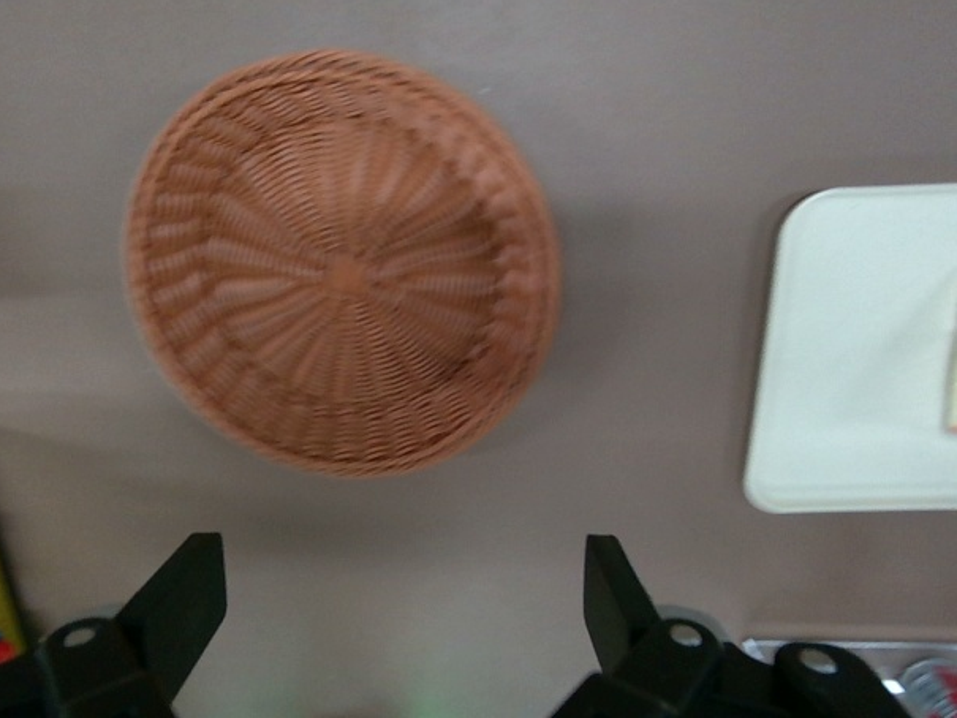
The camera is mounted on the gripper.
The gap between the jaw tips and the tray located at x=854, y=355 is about 44.9cm.
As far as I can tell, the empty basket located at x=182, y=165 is 40.0cm from the camera.
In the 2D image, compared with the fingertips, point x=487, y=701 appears lower.
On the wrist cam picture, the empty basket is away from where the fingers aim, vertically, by 13.0cm up.
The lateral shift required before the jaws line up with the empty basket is 16.5cm left.
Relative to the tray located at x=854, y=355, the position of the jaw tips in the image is lower.
